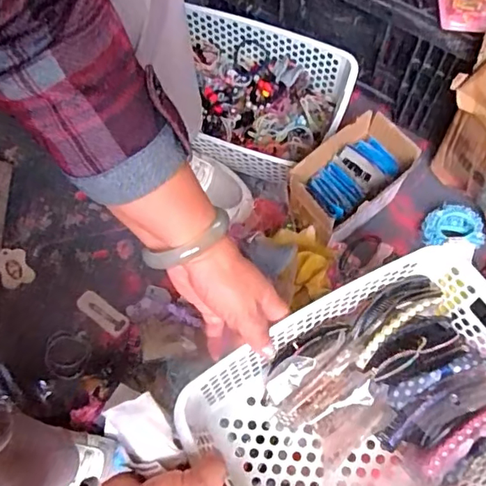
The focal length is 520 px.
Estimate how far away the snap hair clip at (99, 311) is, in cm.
68.2
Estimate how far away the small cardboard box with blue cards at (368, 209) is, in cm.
64.9
